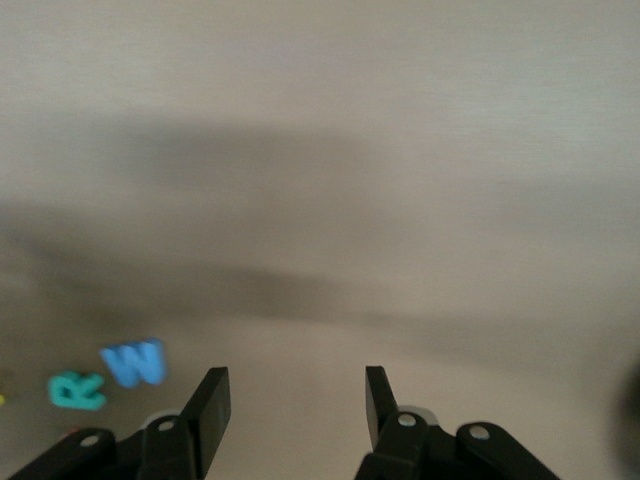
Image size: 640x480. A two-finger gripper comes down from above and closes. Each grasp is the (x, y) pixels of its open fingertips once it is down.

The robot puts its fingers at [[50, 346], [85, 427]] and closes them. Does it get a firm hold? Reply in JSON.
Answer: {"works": true}

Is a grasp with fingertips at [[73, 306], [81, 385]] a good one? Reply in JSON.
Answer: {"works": false, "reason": "finger_hits_object"}

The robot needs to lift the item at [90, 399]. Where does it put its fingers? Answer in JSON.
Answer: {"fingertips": [[71, 417], [78, 356]]}

